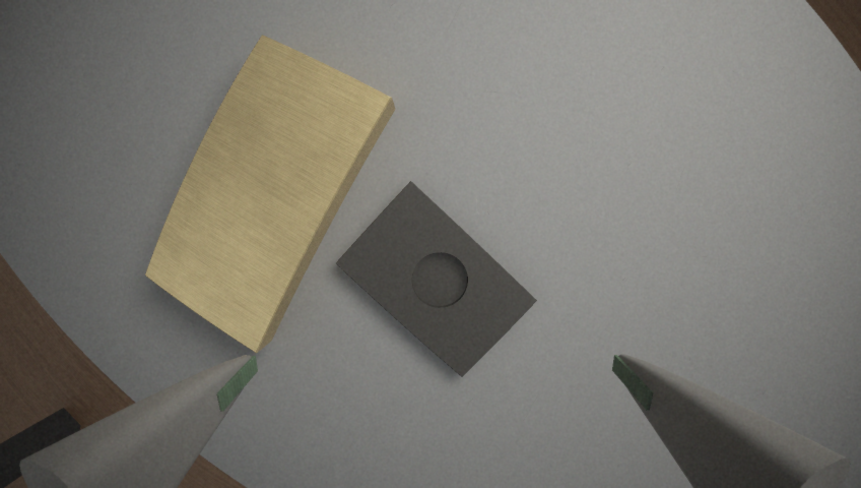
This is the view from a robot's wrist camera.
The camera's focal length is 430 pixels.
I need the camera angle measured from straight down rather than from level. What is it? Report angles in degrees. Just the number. 4
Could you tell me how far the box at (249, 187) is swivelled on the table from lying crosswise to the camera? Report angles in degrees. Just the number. 60
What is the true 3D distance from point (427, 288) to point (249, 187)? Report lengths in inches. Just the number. 5.1
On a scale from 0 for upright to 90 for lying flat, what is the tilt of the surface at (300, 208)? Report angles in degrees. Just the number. 90
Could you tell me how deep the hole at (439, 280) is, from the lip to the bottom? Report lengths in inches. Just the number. 0.2
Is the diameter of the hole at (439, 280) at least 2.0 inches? no
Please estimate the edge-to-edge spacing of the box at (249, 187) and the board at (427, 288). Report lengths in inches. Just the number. 0.6
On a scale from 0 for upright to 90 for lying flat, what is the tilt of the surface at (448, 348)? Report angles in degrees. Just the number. 90
